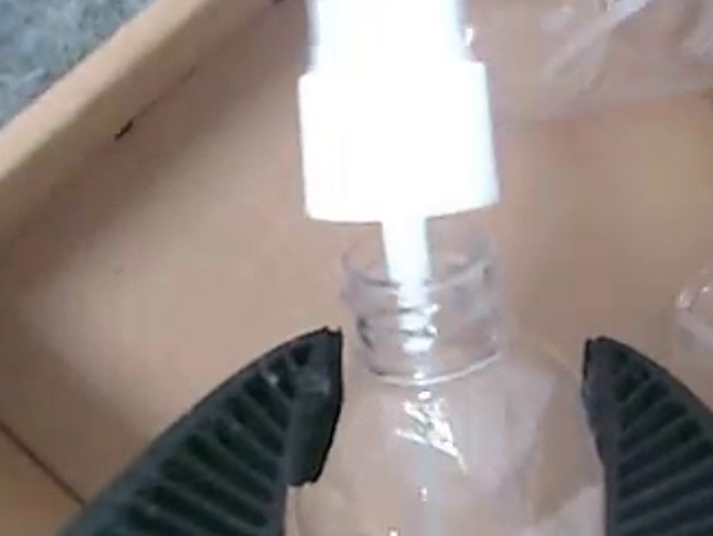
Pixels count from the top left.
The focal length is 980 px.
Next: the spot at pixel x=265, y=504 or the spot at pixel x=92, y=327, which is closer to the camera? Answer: spot at pixel x=265, y=504
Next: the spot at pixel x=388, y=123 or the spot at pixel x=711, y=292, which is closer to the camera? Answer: spot at pixel x=388, y=123
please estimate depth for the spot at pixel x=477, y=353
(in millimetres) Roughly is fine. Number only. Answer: 119
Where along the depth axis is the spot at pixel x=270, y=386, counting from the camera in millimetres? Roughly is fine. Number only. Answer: 122
